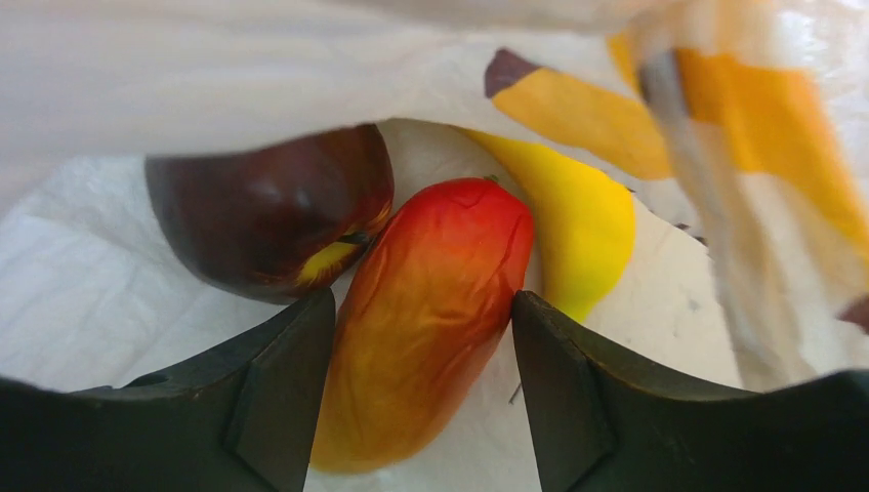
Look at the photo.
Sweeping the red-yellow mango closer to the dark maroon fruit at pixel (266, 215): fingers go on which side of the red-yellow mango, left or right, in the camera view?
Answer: right
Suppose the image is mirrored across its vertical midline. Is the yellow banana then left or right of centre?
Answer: left
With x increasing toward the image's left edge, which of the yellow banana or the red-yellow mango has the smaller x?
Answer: the yellow banana
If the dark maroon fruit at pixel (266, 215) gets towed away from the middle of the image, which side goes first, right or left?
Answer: left
